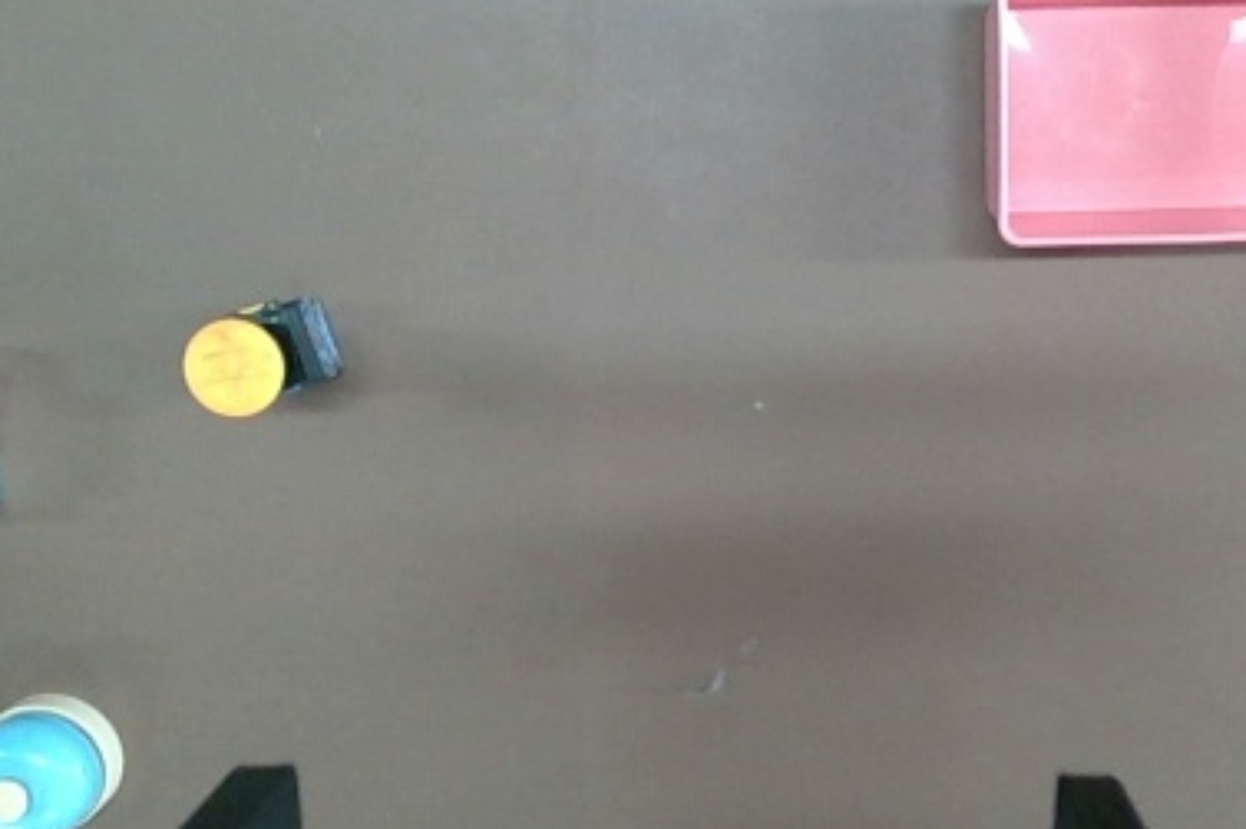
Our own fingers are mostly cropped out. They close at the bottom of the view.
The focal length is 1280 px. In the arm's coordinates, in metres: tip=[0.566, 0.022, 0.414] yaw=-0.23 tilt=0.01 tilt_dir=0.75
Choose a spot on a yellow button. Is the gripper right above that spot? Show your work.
Yellow button: at (233, 368)
Where the gripper would land: (739, 371)
Offset right in the picture ≈ -0.195 m
Offset up in the picture ≈ 0.016 m
Picture right, in the arm's axes = (cos(yaw), sin(yaw)) = (cos(-0.23), sin(-0.23)) = (0.974, -0.228)
Picture up, in the arm's axes = (-sin(yaw), cos(yaw)) = (0.228, 0.974)
Move = offset right · picture right + offset up · picture up = -0.195 · (0.974, -0.228) + 0.016 · (0.228, 0.974) = (-0.186, 0.060) m
Target = tip + move = (0.566, 0.022) + (-0.186, 0.060) = (0.380, 0.082) m
Distance to move = √((-0.186)² + 0.060²) = 0.195 m
Lined up (within 0.02 m)? 0.195 ≥ 0.02, so no
